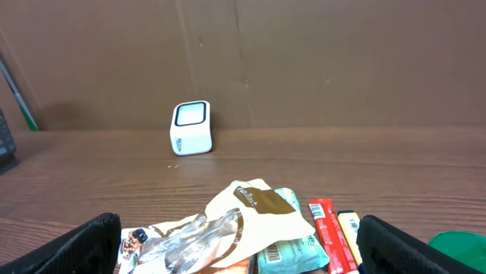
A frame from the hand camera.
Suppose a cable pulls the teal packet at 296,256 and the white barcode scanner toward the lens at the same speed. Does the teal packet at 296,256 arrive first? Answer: yes
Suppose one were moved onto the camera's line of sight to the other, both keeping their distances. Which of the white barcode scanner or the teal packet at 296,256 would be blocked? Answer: the white barcode scanner
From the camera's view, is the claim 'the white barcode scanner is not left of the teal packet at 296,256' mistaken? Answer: yes
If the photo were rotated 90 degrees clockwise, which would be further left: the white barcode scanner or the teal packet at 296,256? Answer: the teal packet
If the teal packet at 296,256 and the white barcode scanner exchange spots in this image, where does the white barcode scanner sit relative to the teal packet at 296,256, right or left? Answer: right
